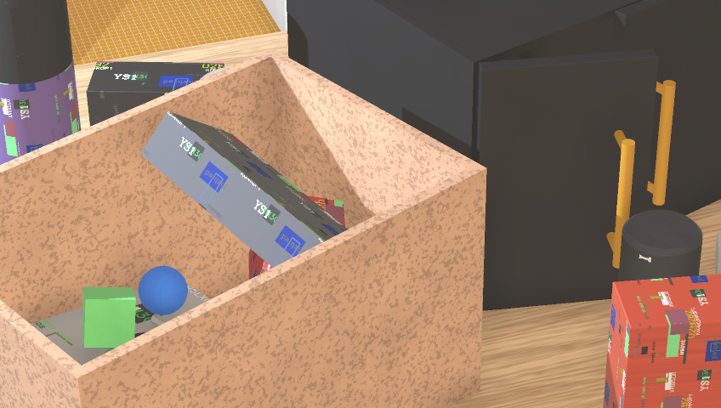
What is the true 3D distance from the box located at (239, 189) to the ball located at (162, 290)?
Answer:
It's about 0.12 meters.
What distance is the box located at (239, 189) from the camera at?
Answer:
1.43 meters or so.
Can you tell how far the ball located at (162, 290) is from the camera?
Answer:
1.49 meters, roughly.
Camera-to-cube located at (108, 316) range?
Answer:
Roughly 1.43 meters.
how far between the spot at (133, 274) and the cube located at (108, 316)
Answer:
It comes to 0.15 meters.
